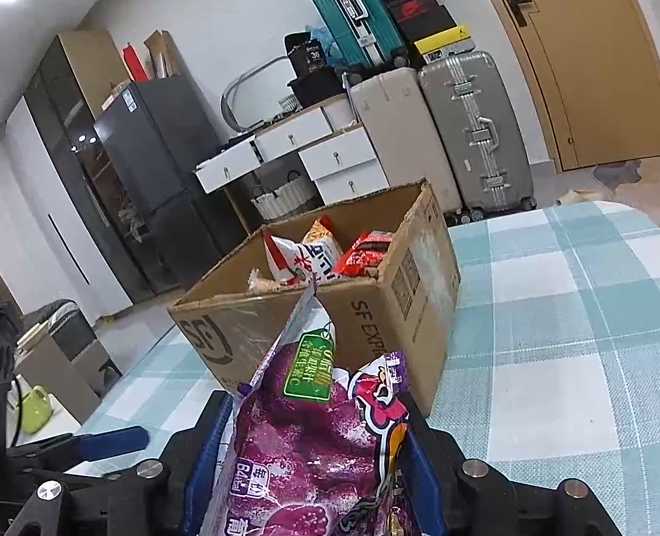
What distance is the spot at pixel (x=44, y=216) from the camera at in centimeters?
264.5 centimeters
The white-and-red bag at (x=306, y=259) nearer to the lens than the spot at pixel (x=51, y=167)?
yes
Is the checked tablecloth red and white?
No, it's blue-green and white.
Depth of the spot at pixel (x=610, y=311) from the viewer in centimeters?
20.5 centimeters
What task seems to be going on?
The gripper seems to be moving a snack packet into or out of a cardboard box.
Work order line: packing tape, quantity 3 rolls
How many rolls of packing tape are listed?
The work order lists 3 rolls of packing tape.
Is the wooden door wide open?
No, it looks closed.
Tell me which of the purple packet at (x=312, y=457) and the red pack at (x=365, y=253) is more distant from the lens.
the red pack
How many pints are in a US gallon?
There are 8 pints in a US gallon.
